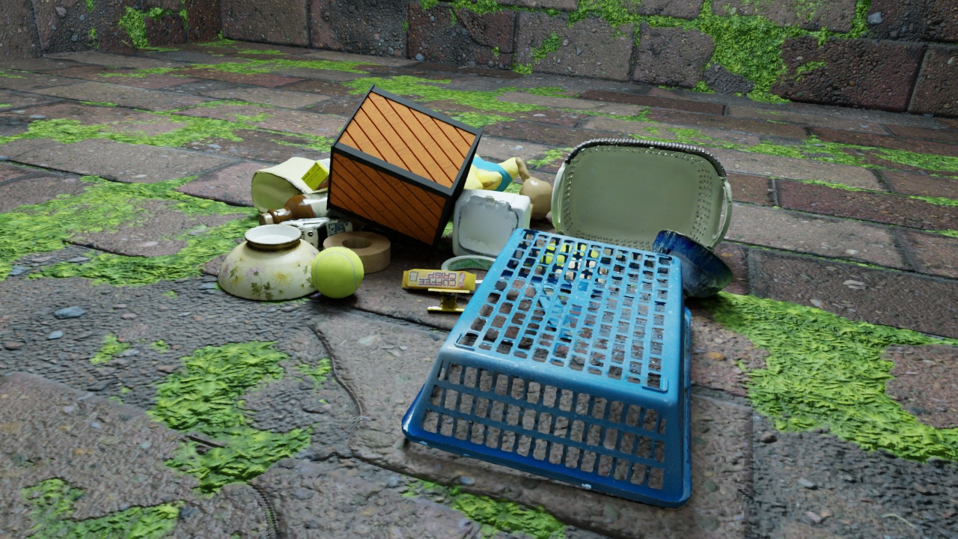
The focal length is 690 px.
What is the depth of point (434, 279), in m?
0.884
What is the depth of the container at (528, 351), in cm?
71.7
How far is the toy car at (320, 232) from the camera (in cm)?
99.4
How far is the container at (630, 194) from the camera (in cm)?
104.1
